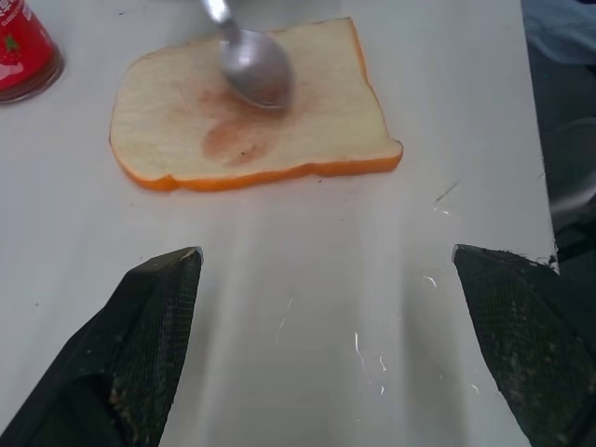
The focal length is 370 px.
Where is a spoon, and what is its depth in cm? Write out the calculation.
Pixel: (255, 64)
Opposite edges: (223, 74), (263, 34)
Apparent size = √((263 − 223)² + (74 − 34)²) = 57 px
Physical size ≈ 2.7 cm
Depth = focal length × physical size ÷ apparent size = 370 × 2.7 ÷ 57 = 17.5 cm
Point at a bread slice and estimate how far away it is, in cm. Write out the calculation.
Pixel: (182, 132)
Opposite edges: (110, 131), (373, 93)
Apparent size = √((373 − 110)² + (131 − 93)²) = 266 px
Physical size ≈ 13.1 cm
Depth = focal length × physical size ÷ apparent size = 370 × 13.1 ÷ 266 = 18.2 cm
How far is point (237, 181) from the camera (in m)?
0.165
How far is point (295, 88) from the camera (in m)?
0.187
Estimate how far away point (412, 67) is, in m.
0.201
